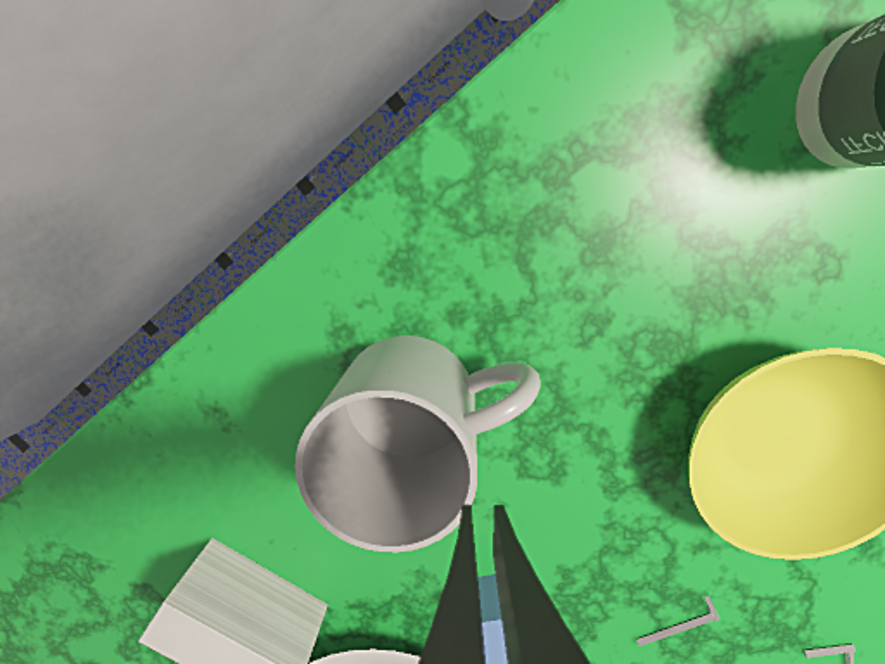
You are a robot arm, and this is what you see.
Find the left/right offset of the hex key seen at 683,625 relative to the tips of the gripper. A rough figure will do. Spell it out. Fifteen centimetres right.
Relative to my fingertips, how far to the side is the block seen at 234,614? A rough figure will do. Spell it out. Fourteen centimetres left.
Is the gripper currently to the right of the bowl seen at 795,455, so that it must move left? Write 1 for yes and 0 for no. 0
